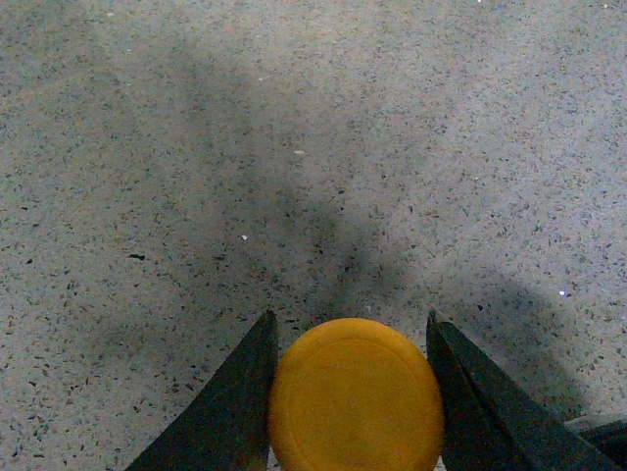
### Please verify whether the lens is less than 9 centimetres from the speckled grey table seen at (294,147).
No.

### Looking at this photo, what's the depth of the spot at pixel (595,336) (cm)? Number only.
17.1

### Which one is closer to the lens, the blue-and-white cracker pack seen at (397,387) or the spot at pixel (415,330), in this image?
Can't see any blue-and-white cracker pack.

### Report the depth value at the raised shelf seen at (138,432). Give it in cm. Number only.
Not found.

